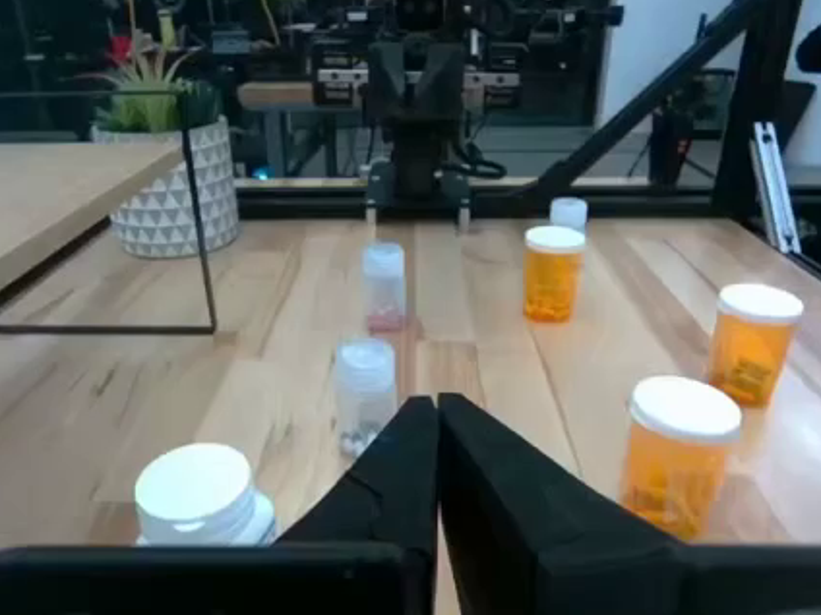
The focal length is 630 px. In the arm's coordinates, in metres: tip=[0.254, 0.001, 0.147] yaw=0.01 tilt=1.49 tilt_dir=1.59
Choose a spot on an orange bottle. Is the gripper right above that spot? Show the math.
Orange bottle: pixel (684, 414)
Where the gripper would land: below the image
Gap right in the image ≈ 0.123 m
Gap up in the image ≈ 0.138 m
Image right, in the arm's axes = (cos(yaw), sin(yaw)) = (cos(0.01), sin(0.01)) = (1.000, 0.010)
Image up, in the arm's axes = (-sin(yaw), cos(yaw)) = (-0.010, 1.000)
Move = gap right × image right + gap up × image up = 0.123 × (1.000, 0.010) + 0.138 × (-0.010, 1.000) = (0.122, 0.139) m
Target = tip + move = (0.254, 0.001) + (0.122, 0.139) = (0.376, 0.140) m
Distance to move = √(0.122² + 0.139²) = 0.185 m
Lined up (within 0.02 m)? 0.185 ≥ 0.02, so no
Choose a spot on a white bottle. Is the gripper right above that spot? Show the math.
White bottle: pixel (364, 385)
Where the gripper would land: below the image
Gap right in the image ≈ -0.017 m
Gap up in the image ≈ 0.193 m
Image right, in the arm's axes = (cos(yaw), sin(yaw)) = (cos(0.01), sin(0.01)) = (1.000, 0.010)
Image up, in the arm's axes = (-sin(yaw), cos(yaw)) = (-0.010, 1.000)
Move = gap right × image right + gap up × image up = -0.017 × (1.000, 0.010) + 0.193 × (-0.010, 1.000) = (-0.019, 0.193) m
Target = tip + move = (0.254, 0.001) + (-0.019, 0.193) = (0.235, 0.194) m
Distance to move = √((-0.019)² + 0.193²) = 0.194 m
Lined up (within 0.02 m)? 0.194 ≥ 0.02, so no
